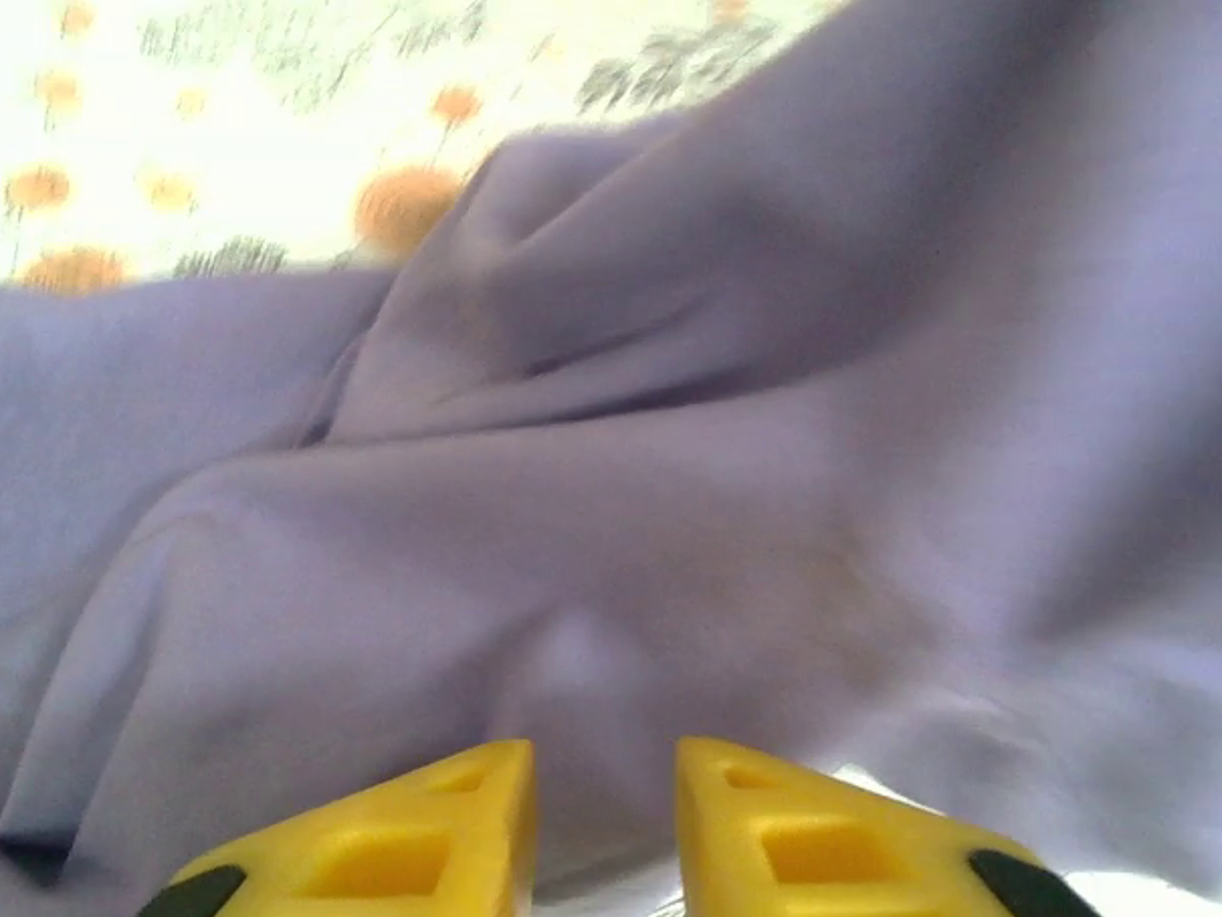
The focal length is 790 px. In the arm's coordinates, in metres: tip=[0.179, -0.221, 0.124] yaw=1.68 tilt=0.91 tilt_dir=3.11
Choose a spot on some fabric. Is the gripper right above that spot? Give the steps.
Fabric: at (316, 499)
Spot straight below the gripper: (521, 817)
Offset right in the image ~ -0.047 m
Offset up in the image ~ 0.055 m
Image right, in the arm's axes = (cos(yaw), sin(yaw)) = (cos(1.68), sin(1.68)) = (-0.109, 0.994)
Image up, in the arm's axes = (-sin(yaw), cos(yaw)) = (-0.994, -0.109)
Move = offset right * image right + offset up * image up = -0.047 * (-0.109, 0.994) + 0.055 * (-0.994, -0.109) = (-0.050, -0.053) m
New position = tip + move = (0.179, -0.221) + (-0.050, -0.053) = (0.129, -0.274) m
Distance to move = sqrt((-0.050)**2 + (-0.053)**2) = 0.073 m
Lined up (within 0.02 m)? 0.073 >= 0.02, so no
